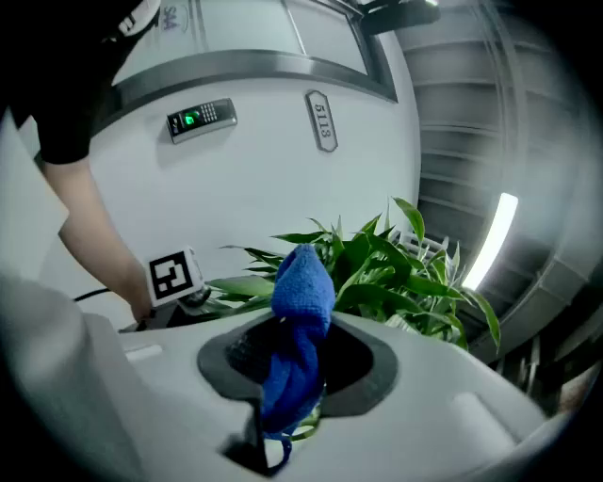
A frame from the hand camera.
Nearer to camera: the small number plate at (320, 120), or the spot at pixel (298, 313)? That would be the spot at pixel (298, 313).
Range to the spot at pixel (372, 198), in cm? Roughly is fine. 83 cm or so.
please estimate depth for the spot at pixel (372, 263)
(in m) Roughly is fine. It's roughly 0.26 m from the lens.
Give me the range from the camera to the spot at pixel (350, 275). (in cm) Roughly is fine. That's 27 cm.
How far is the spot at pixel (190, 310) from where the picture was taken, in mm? I'd say 142 mm.
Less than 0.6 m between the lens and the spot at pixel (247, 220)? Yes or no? yes
